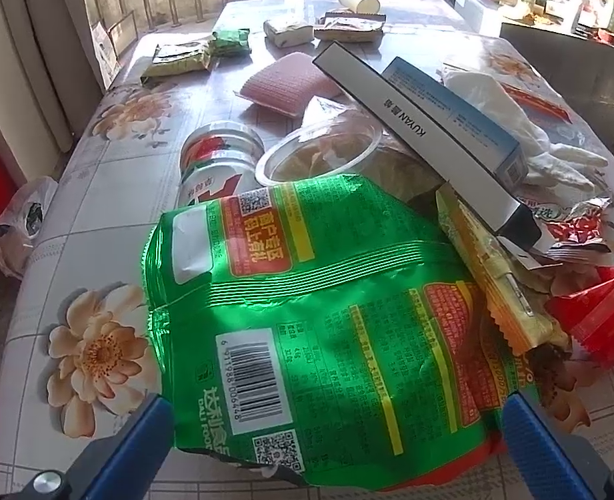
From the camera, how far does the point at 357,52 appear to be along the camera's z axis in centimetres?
50.9

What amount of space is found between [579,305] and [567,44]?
1030 millimetres

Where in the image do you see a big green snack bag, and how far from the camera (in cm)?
(309, 326), 17.0 cm

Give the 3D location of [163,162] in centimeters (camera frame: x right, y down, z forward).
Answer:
(-13.7, -8.4, 36.8)

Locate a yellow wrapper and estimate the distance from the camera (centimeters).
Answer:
(504, 286), 17.4 centimeters

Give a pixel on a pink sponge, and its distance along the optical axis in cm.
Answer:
(284,82), 39.4 cm

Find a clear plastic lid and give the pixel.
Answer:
[324, 145]

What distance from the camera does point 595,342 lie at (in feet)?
0.630

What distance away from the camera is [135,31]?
6.204 ft

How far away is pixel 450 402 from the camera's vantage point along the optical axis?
0.499 ft

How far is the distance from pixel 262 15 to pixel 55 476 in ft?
2.984

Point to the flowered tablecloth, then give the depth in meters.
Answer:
(97, 354), 0.240 meters

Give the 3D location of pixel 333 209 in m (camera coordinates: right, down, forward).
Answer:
(0.013, -0.020, 0.200)

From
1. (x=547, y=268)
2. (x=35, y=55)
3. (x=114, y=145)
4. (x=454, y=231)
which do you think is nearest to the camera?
(x=454, y=231)

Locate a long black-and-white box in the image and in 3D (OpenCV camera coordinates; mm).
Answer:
[423,133], at (69, -72, 234)

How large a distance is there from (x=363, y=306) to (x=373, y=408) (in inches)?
1.79

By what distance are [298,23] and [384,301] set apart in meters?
0.495

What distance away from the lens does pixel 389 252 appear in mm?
187

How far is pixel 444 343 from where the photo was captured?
161 mm

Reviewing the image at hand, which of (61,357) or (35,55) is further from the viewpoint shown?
(35,55)

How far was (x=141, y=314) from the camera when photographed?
259 millimetres

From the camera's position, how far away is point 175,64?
1.594 feet
